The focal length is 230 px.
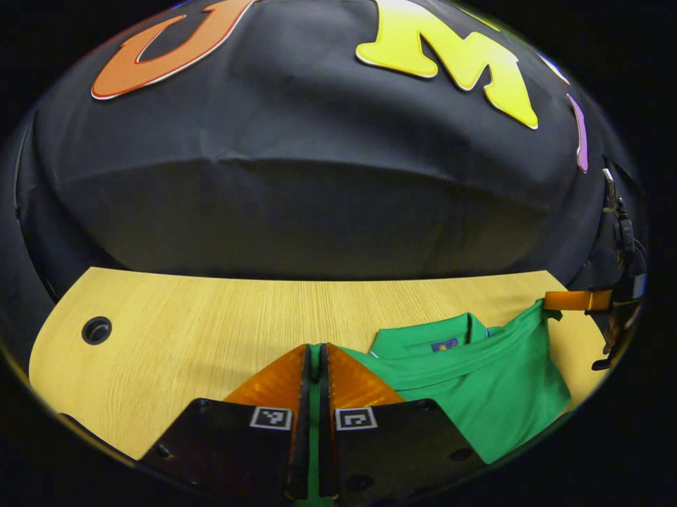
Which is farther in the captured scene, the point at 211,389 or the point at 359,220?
the point at 359,220

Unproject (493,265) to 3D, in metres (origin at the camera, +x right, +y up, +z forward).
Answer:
(0.306, -0.026, 0.367)

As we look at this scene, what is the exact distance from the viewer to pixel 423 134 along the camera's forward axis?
0.217 m

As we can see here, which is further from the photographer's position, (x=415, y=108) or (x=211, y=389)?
(x=415, y=108)

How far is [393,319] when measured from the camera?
25.2 cm

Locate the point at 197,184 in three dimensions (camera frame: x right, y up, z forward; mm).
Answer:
(-162, 92, 213)

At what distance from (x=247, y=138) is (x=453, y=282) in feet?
1.237

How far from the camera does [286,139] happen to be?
20.7 cm

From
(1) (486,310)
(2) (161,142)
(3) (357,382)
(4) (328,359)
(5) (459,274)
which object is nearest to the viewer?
(3) (357,382)

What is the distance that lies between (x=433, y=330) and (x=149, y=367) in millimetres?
309

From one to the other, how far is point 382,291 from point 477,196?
8.22 inches

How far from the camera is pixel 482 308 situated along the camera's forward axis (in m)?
0.281

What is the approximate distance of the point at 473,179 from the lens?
25.4 centimetres

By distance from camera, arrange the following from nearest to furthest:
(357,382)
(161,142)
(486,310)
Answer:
1. (357,382)
2. (161,142)
3. (486,310)

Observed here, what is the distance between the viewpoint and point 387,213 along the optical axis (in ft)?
0.883

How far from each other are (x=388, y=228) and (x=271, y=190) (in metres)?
0.154

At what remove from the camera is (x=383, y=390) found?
0.286ft

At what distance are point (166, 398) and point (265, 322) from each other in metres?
0.145

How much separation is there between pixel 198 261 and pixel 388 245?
26.4cm

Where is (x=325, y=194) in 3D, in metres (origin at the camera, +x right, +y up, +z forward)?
(-0.014, 0.076, 0.247)

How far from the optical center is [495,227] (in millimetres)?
310

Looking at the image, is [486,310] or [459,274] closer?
[486,310]

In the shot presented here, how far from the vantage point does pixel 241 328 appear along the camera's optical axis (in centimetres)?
20.9
